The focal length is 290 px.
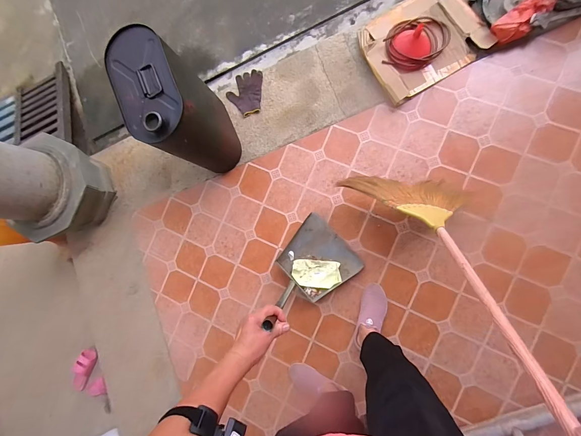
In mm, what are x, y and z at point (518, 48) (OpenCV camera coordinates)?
(939, -698, 1193)

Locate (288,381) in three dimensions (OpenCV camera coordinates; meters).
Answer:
(-0.009, 0.673, 1.194)

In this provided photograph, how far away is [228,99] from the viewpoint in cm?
133.2

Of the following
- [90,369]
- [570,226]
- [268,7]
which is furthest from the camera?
[268,7]

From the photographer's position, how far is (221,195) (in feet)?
4.22

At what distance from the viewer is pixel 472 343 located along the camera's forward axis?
3.547 ft

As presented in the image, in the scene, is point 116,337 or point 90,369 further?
point 90,369

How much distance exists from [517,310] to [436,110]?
823 mm

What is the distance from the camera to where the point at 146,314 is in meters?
1.31

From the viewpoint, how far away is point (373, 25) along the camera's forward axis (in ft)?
4.13

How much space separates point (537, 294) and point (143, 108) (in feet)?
4.94

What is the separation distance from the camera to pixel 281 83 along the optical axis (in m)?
1.30

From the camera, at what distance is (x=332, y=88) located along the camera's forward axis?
1.25 metres

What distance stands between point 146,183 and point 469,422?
1667 mm

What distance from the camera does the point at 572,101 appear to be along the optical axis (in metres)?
1.08

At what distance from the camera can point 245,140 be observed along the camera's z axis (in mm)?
1296

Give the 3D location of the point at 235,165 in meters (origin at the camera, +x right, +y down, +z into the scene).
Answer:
(-0.245, -0.233, 1.293)

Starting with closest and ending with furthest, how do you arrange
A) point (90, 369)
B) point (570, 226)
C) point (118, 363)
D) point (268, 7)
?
point (570, 226) < point (118, 363) < point (90, 369) < point (268, 7)

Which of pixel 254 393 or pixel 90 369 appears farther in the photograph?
pixel 90 369

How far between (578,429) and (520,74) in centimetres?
118.3

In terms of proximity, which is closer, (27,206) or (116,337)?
(27,206)

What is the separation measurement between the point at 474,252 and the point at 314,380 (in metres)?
0.81

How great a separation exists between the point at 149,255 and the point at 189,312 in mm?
328
